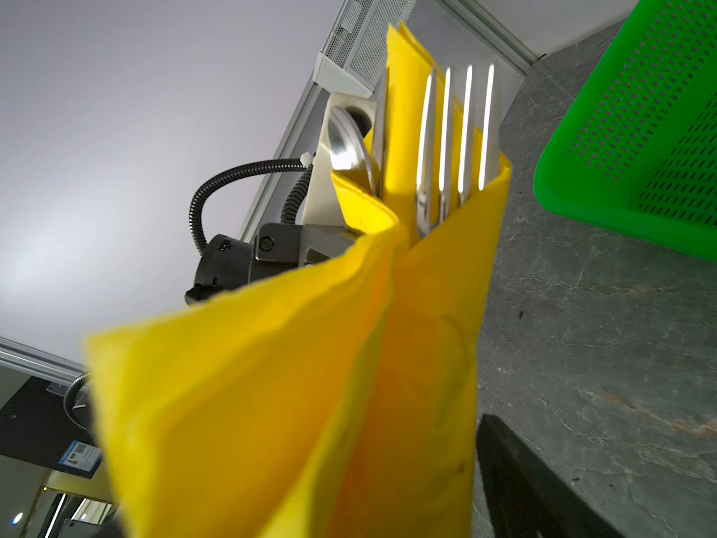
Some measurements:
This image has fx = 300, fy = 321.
gripper line-up move for the green basket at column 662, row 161 = 12.6 inches to the right; 1.2 inches up
the green basket offset from the jaw tips along pointing direction = 10.1 inches
